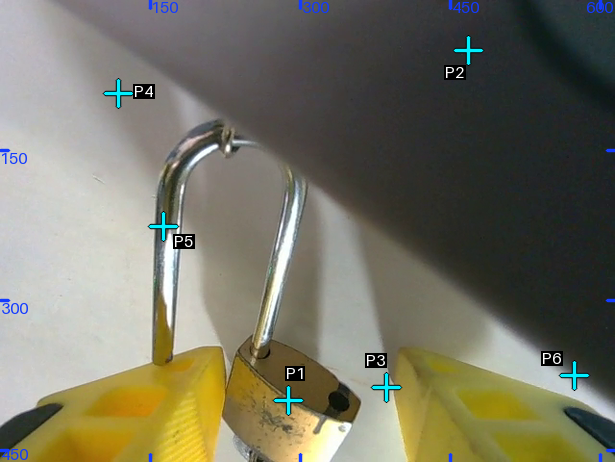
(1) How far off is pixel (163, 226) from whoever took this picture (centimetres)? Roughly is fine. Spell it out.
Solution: eight centimetres
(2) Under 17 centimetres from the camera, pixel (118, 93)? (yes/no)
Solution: yes
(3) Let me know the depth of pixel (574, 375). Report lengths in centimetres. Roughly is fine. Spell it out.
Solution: eight centimetres
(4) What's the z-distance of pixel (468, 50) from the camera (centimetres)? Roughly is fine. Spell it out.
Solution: eight centimetres
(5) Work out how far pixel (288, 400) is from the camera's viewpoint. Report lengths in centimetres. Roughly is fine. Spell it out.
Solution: eight centimetres
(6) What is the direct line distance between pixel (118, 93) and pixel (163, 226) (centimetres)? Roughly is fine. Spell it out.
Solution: six centimetres
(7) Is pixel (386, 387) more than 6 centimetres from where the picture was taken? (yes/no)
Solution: yes
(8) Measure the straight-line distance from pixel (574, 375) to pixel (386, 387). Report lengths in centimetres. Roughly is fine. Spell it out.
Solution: four centimetres
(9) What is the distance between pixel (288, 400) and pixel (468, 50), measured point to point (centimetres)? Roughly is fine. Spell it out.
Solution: nine centimetres
